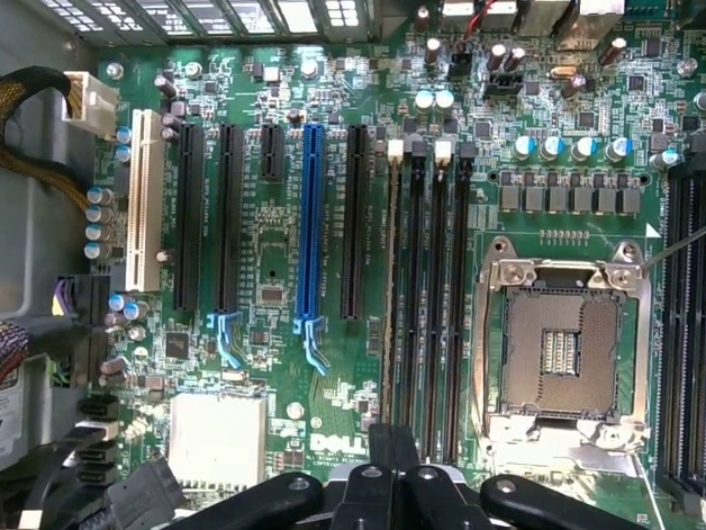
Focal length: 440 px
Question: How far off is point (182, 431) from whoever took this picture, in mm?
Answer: around 208 mm

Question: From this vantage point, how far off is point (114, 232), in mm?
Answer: around 223 mm

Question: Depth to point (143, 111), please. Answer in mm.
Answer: around 224 mm

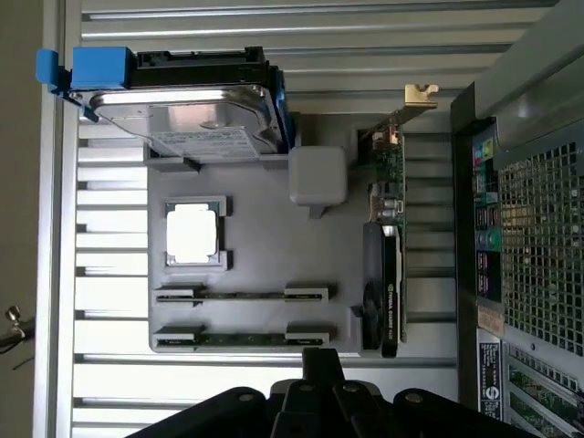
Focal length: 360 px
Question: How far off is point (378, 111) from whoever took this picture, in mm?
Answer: around 323 mm

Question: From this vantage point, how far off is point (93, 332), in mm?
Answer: around 328 mm

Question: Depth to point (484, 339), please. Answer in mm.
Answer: around 293 mm

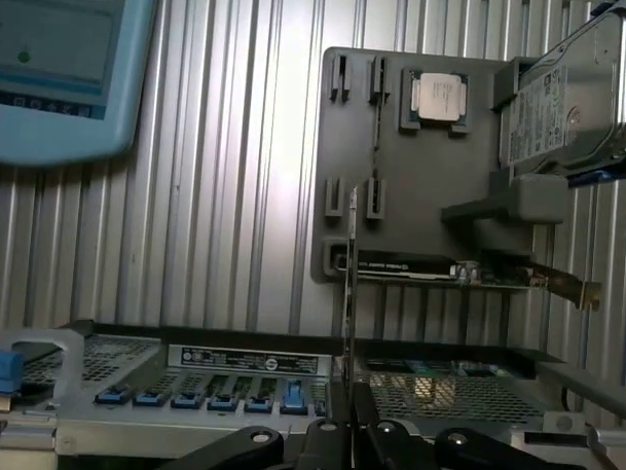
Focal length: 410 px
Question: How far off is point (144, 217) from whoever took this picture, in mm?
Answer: around 368 mm

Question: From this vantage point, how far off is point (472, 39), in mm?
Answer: around 390 mm

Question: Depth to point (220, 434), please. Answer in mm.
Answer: around 201 mm

